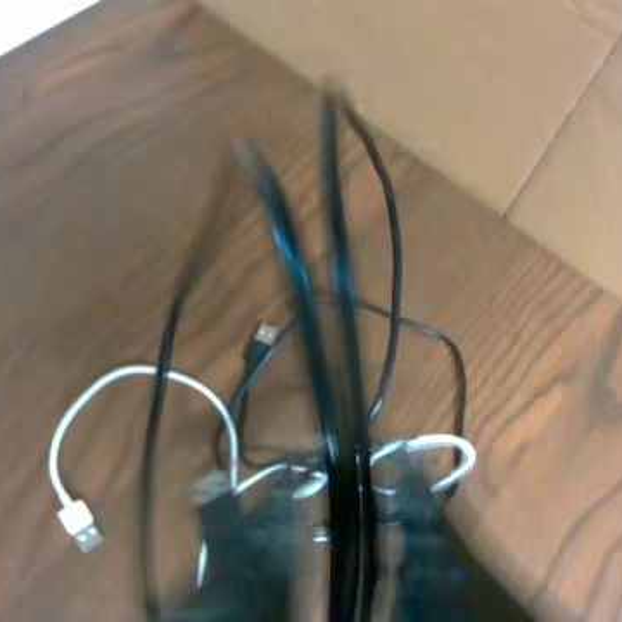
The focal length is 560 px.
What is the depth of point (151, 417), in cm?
36.4
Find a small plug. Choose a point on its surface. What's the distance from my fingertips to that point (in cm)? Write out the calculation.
Where the fingertips would meet: at (334, 514), depth ≈ 9.5 cm
Small plug: at (76, 519), depth ≈ 33.3 cm
Ahead = object depth - fingertip depth = 33.3 - 9.5 = 23.8 cm
Right of the fingertips ≈ -15.4 cm
Down from the fingertips ≈ 9.1 cm
Straight-line distance = sqrt(ahead^2 + right^2 + down^2) = sqrt(23.8^2 + (-15.4)^2 + 9.1^2) = 29.8 cm
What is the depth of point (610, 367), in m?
0.410
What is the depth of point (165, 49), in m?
0.515
